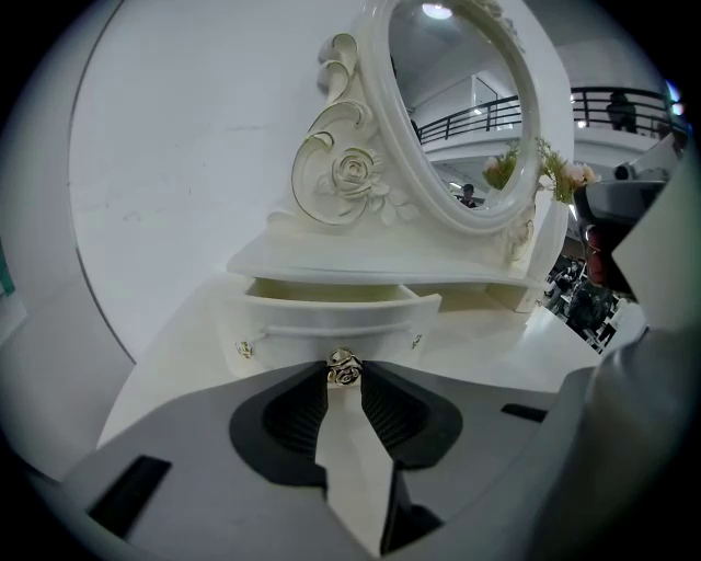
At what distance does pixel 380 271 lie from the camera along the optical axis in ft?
0.50

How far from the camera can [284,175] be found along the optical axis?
0.21 meters

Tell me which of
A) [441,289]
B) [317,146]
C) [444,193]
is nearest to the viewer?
[317,146]

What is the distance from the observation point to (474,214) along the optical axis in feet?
0.89

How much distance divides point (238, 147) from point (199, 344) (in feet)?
0.91

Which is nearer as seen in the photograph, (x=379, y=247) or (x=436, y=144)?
(x=379, y=247)

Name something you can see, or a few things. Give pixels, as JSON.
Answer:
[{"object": "drawer", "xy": [335, 318]}]

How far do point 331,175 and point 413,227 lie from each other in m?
0.17

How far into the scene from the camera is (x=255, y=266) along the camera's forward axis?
0.13m

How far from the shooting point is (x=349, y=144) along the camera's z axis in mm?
195

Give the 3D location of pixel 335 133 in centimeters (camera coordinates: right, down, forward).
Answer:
(-1.8, -20.4, 18.4)

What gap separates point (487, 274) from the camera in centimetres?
21.7

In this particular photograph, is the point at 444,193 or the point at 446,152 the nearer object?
the point at 444,193

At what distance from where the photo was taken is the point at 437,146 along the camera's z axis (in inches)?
102.00

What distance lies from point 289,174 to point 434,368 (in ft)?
1.06

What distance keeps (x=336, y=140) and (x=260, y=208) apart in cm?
15.2

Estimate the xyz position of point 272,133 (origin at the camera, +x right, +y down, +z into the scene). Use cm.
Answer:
(-11.1, -21.3, 18.0)

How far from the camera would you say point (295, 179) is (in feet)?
0.67
